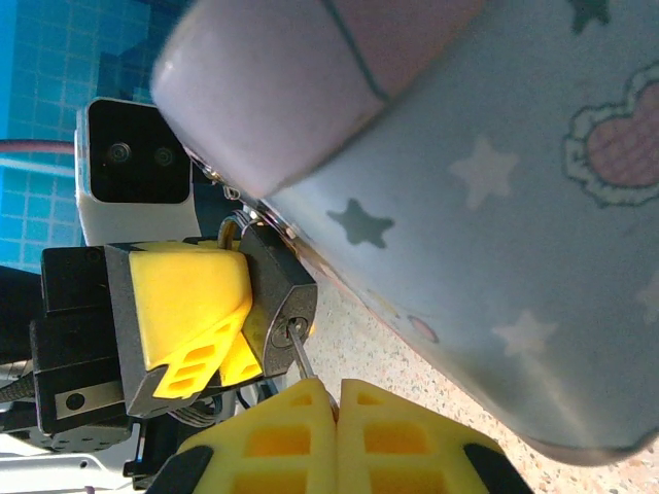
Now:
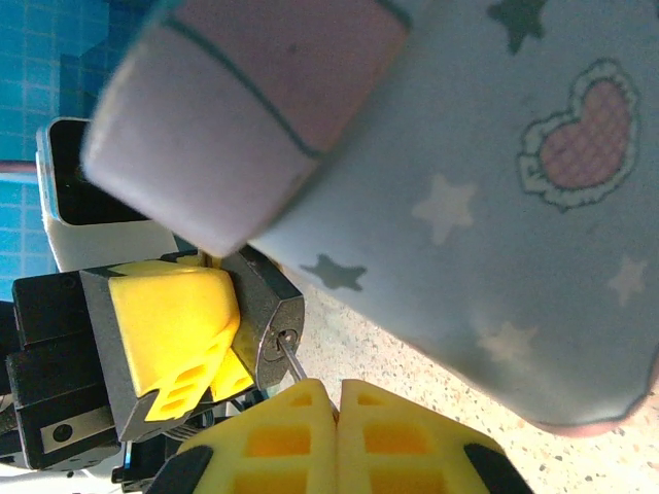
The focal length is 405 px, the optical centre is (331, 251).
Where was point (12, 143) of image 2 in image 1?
[48, 136]
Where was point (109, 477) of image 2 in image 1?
[121, 470]
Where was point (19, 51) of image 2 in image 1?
[62, 48]
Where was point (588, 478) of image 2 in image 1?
out of view
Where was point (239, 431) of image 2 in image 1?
on the gripper
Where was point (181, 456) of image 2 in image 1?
on the gripper
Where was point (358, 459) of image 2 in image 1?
on the gripper
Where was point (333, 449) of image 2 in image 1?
on the gripper
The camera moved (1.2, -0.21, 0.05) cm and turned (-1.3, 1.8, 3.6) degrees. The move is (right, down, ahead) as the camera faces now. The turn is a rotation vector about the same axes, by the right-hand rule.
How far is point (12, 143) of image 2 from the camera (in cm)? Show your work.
Same point in image 1: (48, 136)
Lens distortion: small
With the camera's turn undone = (48, 136) rotated by (1.3, -1.8, -3.6) degrees = (20, 142)
Parallax in x = 20 - 12 = 8 px, too small to triangulate
Depth ≈ 60.6 cm
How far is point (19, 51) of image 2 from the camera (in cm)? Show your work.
Same point in image 1: (62, 48)
Lens distortion: small
With the camera's turn undone = (62, 48) rotated by (1.3, -1.8, -3.6) degrees = (27, 50)
Parallax in x = 27 - 19 = 8 px, too small to triangulate
Depth ≈ 59.2 cm
